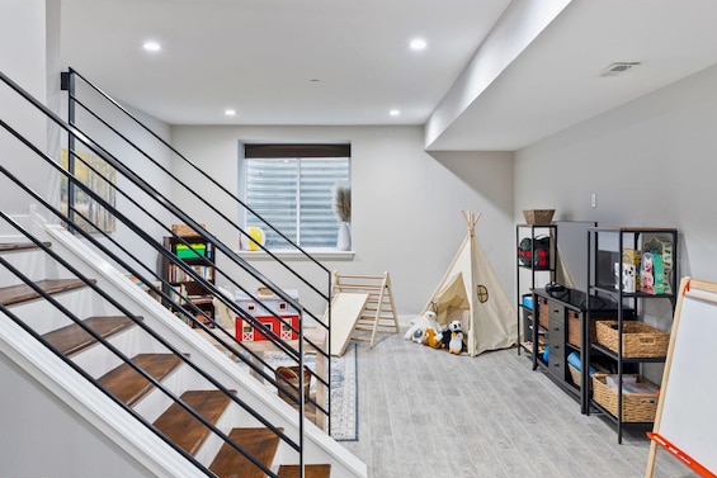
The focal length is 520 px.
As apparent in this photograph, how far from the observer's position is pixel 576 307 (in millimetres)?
3687

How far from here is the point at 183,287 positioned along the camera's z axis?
5.88m

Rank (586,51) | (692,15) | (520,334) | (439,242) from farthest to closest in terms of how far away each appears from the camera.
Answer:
(439,242) → (520,334) → (586,51) → (692,15)

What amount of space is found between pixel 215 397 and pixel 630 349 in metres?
2.45

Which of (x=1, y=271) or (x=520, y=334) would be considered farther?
(x=520, y=334)

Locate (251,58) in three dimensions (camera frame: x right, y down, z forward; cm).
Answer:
(-79, -134, 384)

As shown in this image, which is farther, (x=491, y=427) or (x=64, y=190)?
(x=64, y=190)

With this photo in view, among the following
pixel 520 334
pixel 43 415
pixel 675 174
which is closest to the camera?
pixel 43 415

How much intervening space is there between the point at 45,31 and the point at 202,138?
13.2ft

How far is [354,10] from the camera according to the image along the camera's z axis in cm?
294

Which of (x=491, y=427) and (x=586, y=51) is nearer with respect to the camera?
(x=586, y=51)

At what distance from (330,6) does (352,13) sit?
146 mm

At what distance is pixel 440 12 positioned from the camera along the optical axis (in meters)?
2.95

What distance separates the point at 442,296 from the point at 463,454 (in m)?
2.89

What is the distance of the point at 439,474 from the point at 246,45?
116 inches

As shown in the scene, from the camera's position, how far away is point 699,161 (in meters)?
2.98

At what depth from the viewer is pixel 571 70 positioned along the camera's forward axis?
9.58 feet

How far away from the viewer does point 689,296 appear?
2734 millimetres

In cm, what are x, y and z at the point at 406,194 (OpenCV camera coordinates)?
(62, -57, 658)

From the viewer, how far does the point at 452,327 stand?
212 inches

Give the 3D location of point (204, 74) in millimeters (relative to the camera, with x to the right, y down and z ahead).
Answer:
(-1267, -1363, 4276)

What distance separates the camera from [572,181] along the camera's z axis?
4.73 m

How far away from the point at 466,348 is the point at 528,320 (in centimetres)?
72
